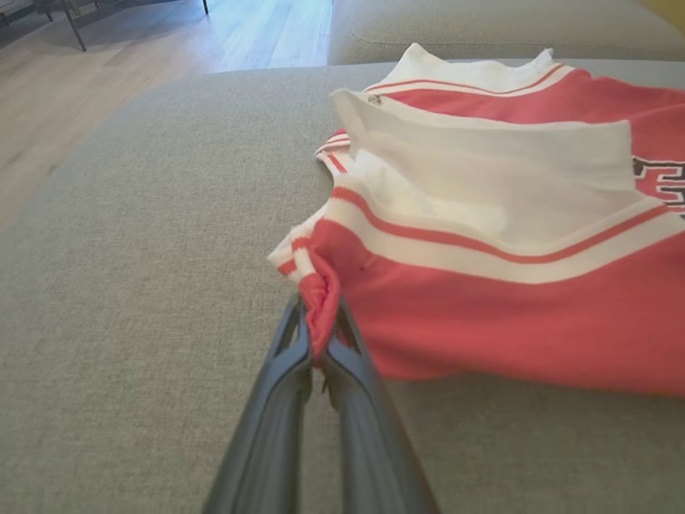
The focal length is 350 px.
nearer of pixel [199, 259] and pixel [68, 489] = pixel [68, 489]
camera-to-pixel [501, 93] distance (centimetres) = 25.5
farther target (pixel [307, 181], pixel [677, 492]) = pixel [307, 181]
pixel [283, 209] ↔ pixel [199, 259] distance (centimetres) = 5.3
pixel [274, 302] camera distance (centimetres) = 15.5
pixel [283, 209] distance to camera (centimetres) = 19.3
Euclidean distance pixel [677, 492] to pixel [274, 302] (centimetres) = 15.7
